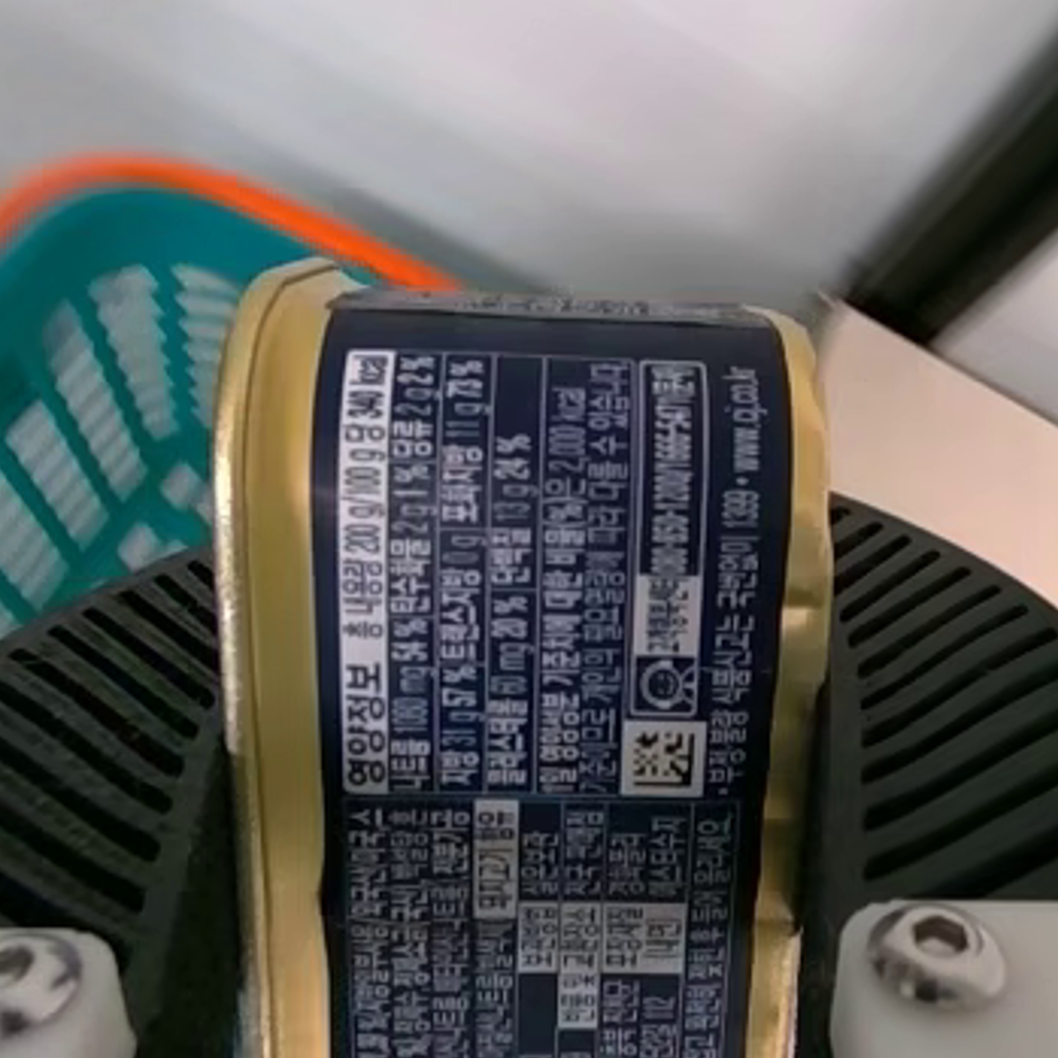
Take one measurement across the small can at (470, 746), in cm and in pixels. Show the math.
True span ≈ 4.8 cm
Opposite edges: (236, 757), (811, 730)
Span in the image = √((811 − 236)² + (757 − 730)²) = 576 px
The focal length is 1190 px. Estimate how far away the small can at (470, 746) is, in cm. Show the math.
Distance = focal length × true span ÷ span in the image = 1190 × 4.8 ÷ 576 = 9.9 cm
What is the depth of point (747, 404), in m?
0.10
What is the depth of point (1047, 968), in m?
0.07
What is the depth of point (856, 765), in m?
0.09
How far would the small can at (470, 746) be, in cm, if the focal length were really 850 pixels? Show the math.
Distance = focal length × true span ÷ span in the image = 850 × 4.8 ÷ 576 = 7.1 cm
